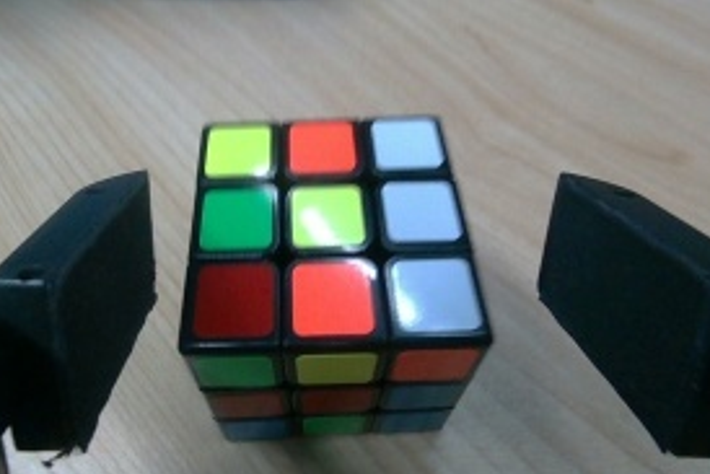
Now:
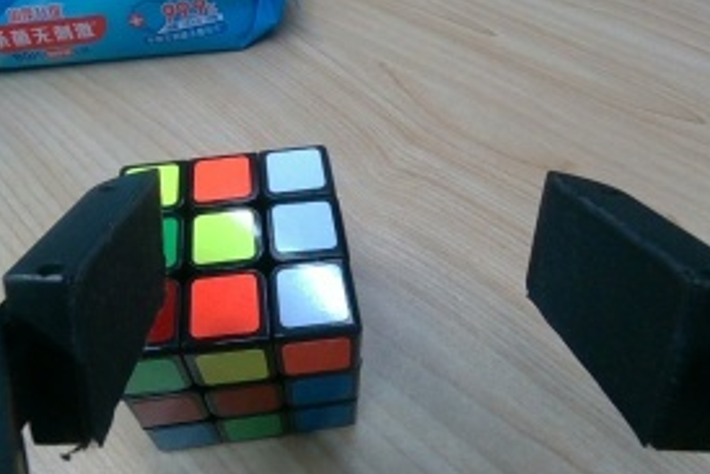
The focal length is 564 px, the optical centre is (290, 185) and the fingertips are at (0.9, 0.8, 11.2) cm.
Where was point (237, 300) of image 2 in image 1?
[346, 294]
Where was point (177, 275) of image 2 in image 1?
[275, 259]
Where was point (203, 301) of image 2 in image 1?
[305, 293]
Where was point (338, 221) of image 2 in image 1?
[459, 208]
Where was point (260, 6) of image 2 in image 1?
out of view
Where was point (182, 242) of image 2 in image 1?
[278, 219]
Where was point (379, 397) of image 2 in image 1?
[469, 401]
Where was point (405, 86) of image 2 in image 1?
[494, 54]
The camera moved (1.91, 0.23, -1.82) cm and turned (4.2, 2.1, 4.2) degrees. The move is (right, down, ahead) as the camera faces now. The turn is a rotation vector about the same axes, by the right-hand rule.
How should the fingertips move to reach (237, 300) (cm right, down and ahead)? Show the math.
Same point in image 1: (346, 294)
Lens distortion: small
Corrected for the turn = (346, 294) rotated by (-4.2, -2.1, -4.2) degrees = (335, 333)
Shift in x = 335 − 237 = 98 px
Pixels from centre = 335 − 290 = 45 px
Depth = (focal length × move right − pixels from centre × move ahead) / shift = (564 × 1.91 − 45 × (-1.82)) / 98 = (1077.24 − (-81.9)) / 98 = 1159.14 / 98 = 11.8 cm
Right of the camera = (x − centre x) × depth / focal length = (237 − 290) × 11.8 / 564 = -1.1 cm
Down from the camera = (y − centre y) × depth / focal length = (300 − 185) × 11.8 / 564 = 2.4 cm
From the fingertips = (right, down, depth) − fingertips = (-1.1, 2.4, 11.8) − (0.9, 0.8, 11.2) = (-2.0, 1.6, 0.6) cm
Between the fingers? maybe
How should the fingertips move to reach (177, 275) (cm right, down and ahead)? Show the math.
Same point in image 1: (275, 259)
Lens distortion: small
Corrected for the turn = (275, 259) rotated by (-4.2, -2.1, -4.2) degrees = (261, 303)
Shift in x = 261 − 177 = 84 px
Pixels from centre = 261 − 290 = -29 px
Depth = (focal length × move right − pixels from centre × move ahead) / shift = (564 × 1.91 − (-29) × (-1.82)) / 84 = (1077.24 − 52.78) / 84 = 1024.46 / 84 = 12.2 cm
Right of the camera = (x − centre x) × depth / focal length = (177 − 290) × 12.2 / 564 = -2.4 cm
Down from the camera = (y − centre y) × depth / focal length = (275 − 185) × 12.2 / 564 = 1.9 cm
From the fingertips = (right, down, depth) − fingertips = (-2.4, 1.9, 12.2) − (0.9, 0.8, 11.2) = (-3.3, 1.1, 1.0) cm
Between the fingers? maybe
